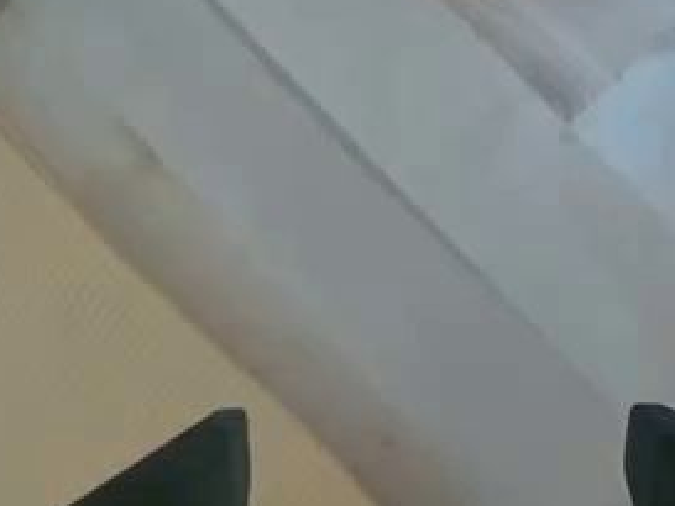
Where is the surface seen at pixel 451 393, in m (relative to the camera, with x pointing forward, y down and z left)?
(0.214, 0.038, -0.031)

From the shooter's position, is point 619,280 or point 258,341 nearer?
point 619,280

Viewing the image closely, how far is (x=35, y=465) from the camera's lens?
8.92 inches

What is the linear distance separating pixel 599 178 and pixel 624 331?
0.041 metres

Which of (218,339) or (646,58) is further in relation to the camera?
(218,339)

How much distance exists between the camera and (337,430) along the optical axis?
22.1 cm

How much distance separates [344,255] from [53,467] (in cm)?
10.2

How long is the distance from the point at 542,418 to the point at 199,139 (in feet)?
0.407

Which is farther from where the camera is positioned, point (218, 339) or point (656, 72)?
point (218, 339)

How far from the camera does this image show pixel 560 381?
0.208 metres

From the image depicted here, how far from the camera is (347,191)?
8.84 inches

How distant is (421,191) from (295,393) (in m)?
0.066

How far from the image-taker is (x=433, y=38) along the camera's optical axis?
0.222 m

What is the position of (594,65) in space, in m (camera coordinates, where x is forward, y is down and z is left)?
(0.212, -0.049, -0.068)

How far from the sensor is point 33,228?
9.10 inches

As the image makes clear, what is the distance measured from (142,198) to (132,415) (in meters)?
0.063

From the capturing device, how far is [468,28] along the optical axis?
8.65 inches

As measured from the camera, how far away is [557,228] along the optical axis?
0.693ft

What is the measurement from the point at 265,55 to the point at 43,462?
5.18 inches

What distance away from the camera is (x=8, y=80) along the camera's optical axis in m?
0.250

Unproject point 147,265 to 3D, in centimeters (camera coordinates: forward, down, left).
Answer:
(23.6, 0.4, 5.5)
